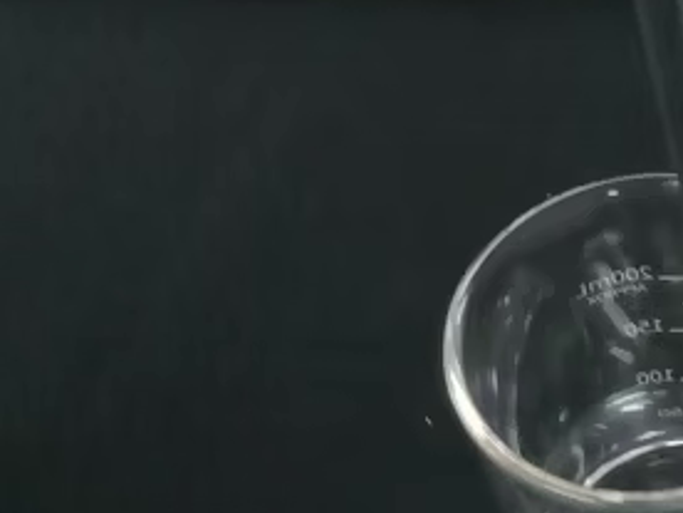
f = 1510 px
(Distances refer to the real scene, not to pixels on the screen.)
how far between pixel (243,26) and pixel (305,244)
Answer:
About 9.8 cm.
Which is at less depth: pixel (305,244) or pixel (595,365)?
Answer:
Pixel (595,365).
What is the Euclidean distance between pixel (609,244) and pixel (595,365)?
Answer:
About 3.2 cm.
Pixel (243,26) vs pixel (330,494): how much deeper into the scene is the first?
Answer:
About 11.5 cm.
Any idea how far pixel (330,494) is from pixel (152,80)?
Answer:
About 16.8 cm.
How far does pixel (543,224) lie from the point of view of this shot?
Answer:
About 27.4 cm.
